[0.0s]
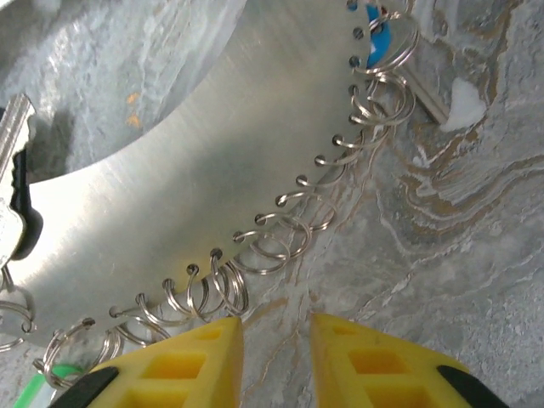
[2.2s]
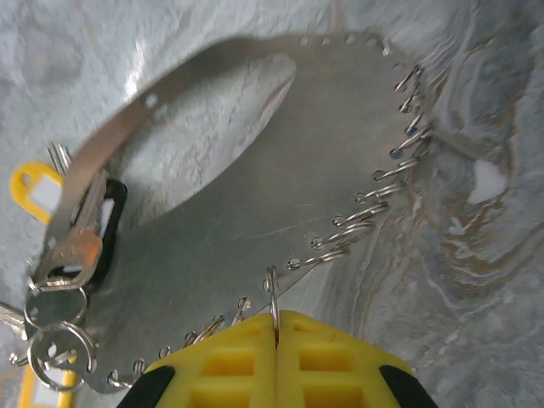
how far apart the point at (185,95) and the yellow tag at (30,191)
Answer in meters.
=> 0.086 m.
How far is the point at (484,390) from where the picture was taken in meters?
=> 0.159 m.
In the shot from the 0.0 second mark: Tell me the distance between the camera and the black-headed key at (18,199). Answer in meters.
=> 0.103 m.
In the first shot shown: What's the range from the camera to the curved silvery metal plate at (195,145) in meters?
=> 0.110 m.
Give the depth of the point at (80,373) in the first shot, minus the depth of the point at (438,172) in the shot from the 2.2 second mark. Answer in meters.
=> -0.041 m.
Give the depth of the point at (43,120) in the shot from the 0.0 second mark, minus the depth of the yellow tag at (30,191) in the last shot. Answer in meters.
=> -0.043 m.
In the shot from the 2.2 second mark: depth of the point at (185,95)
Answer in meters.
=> 0.159 m.
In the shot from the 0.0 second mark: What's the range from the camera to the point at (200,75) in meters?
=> 0.117 m.
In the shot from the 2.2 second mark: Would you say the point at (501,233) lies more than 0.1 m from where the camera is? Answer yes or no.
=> Yes.
